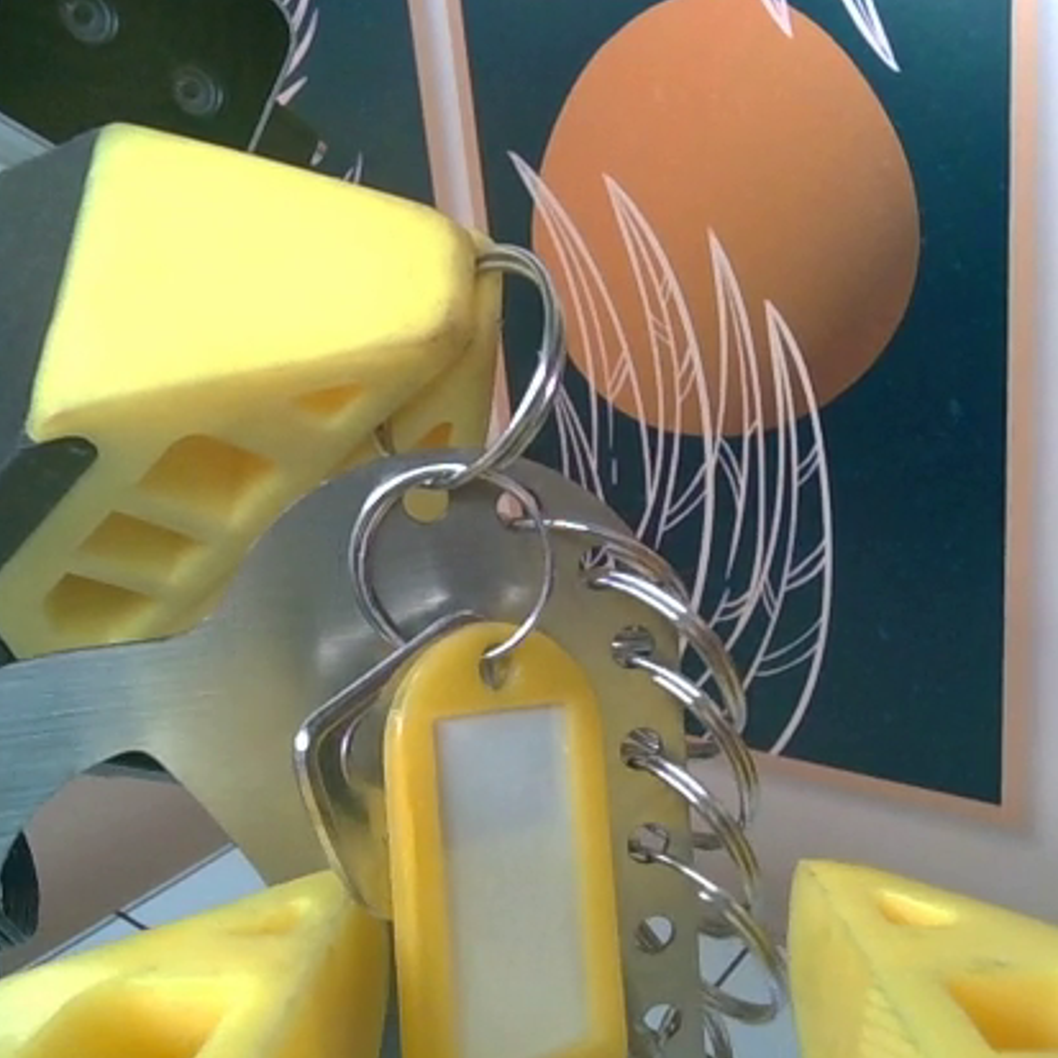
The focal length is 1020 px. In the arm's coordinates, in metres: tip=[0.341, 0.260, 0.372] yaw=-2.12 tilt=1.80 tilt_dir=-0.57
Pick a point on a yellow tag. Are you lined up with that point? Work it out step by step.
Yellow tag: pixel (495, 908)
Going straight down, the gripper lands at: (587, 919)
Gap right in the image ≈ -0.007 m
Gap up in the image ≈ -0.008 m
Image right, in the arm's axes = (cos(yaw), sin(yaw)) = (cos(-2.12), sin(-2.12)) = (-0.522, -0.853)
Image up, in the arm's axes = (-sin(yaw), cos(yaw)) = (0.853, -0.522)
Move = gap right * image right + gap up * image up = -0.007 * (-0.522, -0.853) + (-0.008) * (0.853, -0.522) = (-0.003, 0.010) m
Goal = tip + move = (0.341, 0.260) + (-0.003, 0.010) = (0.338, 0.270) m
Distance to move = sqrt((-0.003)^2 + 0.010^2) = 0.010 m
Lined up (within 0.02 m)? 0.010 < 0.02, so yes
